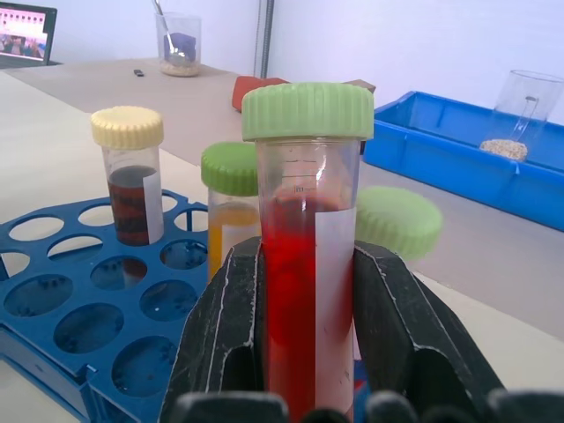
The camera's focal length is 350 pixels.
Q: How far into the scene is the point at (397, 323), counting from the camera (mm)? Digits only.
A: 62
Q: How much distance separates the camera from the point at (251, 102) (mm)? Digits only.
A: 81
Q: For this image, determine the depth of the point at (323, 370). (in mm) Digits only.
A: 89
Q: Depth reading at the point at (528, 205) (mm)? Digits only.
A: 355
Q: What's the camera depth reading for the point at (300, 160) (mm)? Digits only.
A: 80
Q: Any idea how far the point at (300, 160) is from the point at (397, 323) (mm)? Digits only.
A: 40
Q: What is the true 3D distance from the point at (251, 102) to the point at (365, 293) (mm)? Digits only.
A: 51
